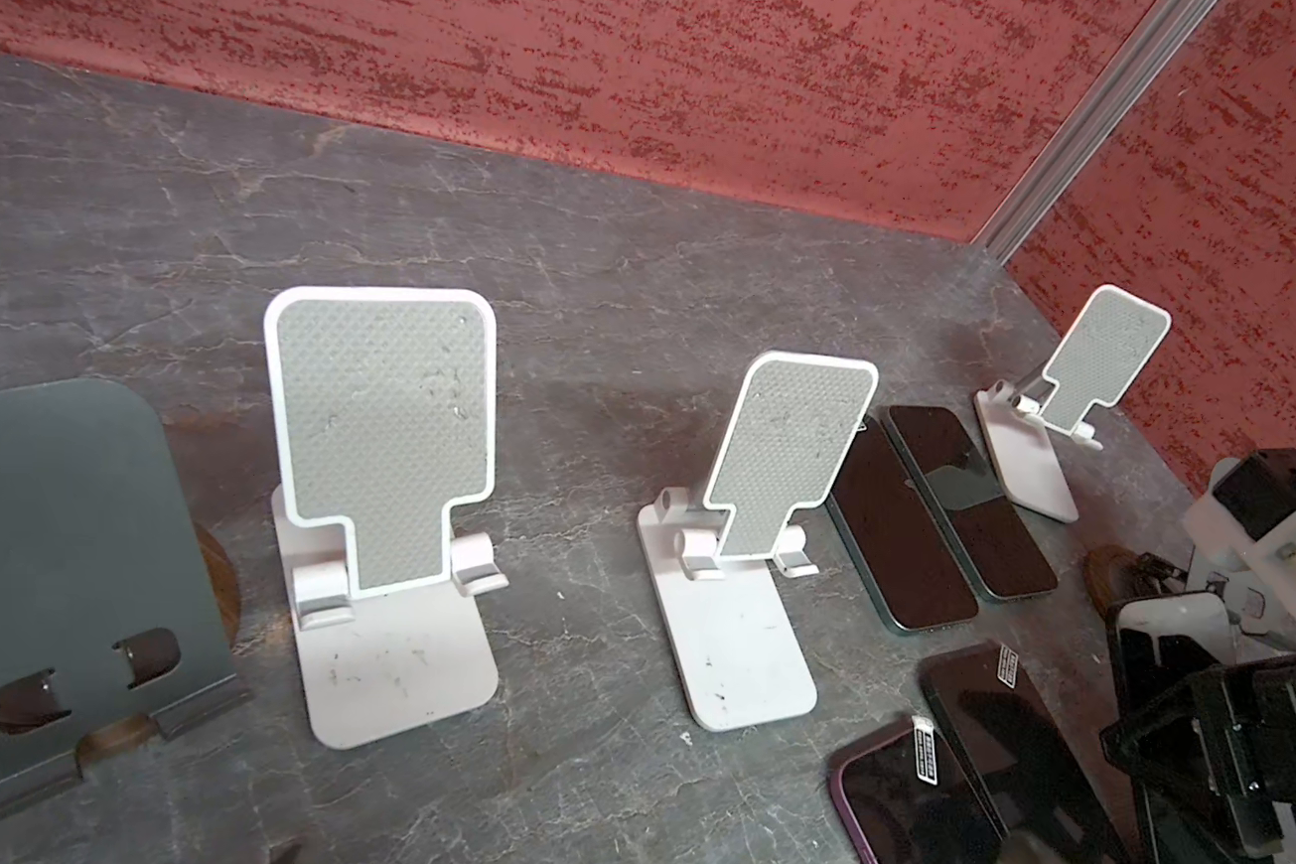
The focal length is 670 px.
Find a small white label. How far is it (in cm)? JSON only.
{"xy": [923, 723], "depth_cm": 32.3}
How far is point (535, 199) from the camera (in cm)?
48.0
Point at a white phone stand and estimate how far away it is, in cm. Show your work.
Pixel: (380, 355)
Endpoints: (377, 288), (398, 731)
Size in pixels = sqrt((398 - 377)^2 + (731 - 288)^2) = 443 px
Real size: about 14.4 cm
Distance from the camera = focal length * real size / size in pixels = 670 * 14.4 / 443 = 21.8 cm
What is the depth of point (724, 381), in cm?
44.1
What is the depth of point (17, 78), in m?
0.36
